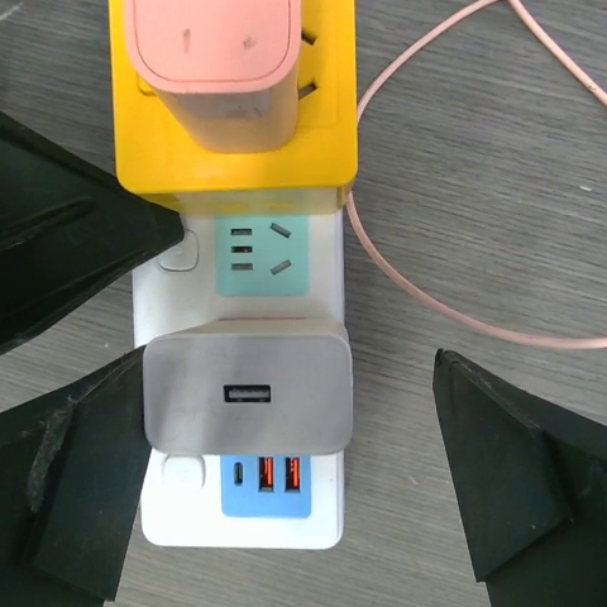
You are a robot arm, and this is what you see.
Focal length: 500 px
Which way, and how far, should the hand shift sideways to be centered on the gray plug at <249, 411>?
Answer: left: 0.011 m
